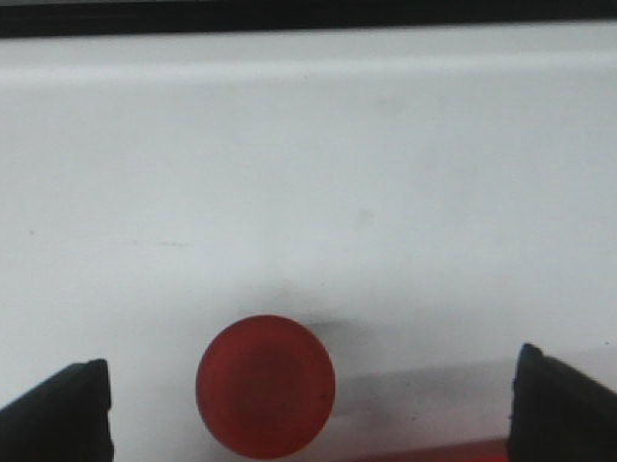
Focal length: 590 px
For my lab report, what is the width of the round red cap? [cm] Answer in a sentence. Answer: A gripper closing on the round red cap needs an opening of about 3.9cm.
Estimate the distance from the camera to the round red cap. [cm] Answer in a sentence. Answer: Seen from the camera, the round red cap lies at a depth of 16.2cm.
